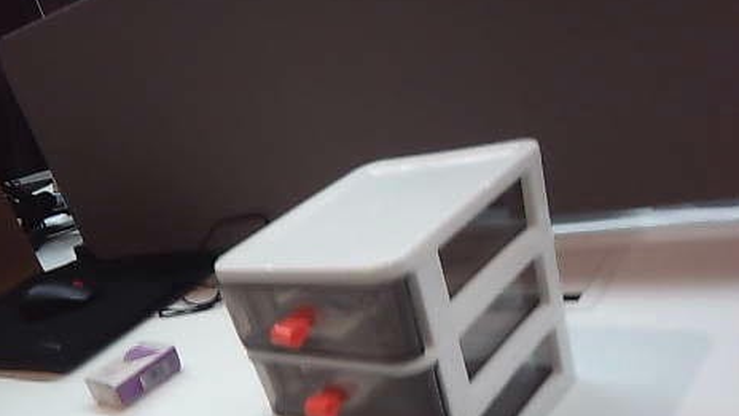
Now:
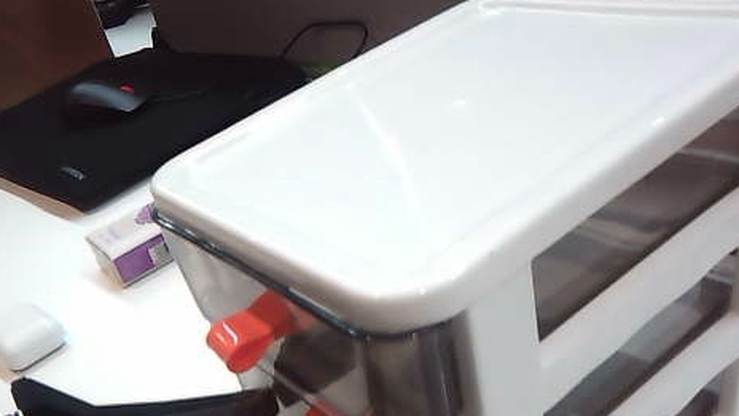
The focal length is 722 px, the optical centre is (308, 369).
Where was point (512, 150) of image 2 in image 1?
[413, 215]
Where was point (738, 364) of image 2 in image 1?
[554, 335]
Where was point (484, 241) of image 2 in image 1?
[415, 242]
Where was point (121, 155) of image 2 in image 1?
[87, 328]
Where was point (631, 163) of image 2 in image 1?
[469, 208]
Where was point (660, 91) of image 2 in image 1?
[474, 183]
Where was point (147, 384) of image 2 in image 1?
out of view
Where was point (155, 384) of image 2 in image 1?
out of view
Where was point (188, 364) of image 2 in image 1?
out of view
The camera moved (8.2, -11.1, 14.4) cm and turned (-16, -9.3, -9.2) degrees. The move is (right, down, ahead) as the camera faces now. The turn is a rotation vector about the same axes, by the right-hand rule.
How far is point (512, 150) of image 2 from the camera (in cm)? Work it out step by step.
In image 1: (413, 215)
Lens distortion: small
With the camera's turn undone = (413, 215) rotated by (16, 9.3, 9.2) degrees = (600, 6)
Disparity in y = 6 - 150 = -144 px
Pixels from centre = 6 - 369 = -363 px
Depth = (focal length * move down - pixels from centre * move ahead) / disparity = (722 * (-11.1) - (-363) * 14.4) / (-144) = (-8014.2 - (-5227.2)) / (-144) = -2787 / (-144) = 19.4 cm
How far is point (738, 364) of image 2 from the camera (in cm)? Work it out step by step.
In image 1: (554, 335)
Lens distortion: small
With the camera's turn undone = (554, 335) rotated by (16, 9.3, 9.2) degrees = (730, 171)
Disparity in y = 171 - 364 = -193 px
Pixels from centre = 171 - 369 = -198 px
Depth = (focal length * move down - pixels from centre * move ahead) / disparity = (722 * (-11.1) - (-198) * 14.4) / (-193) = (-8014.2 - (-2851.2)) / (-193) = -5163 / (-193) = 26.8 cm
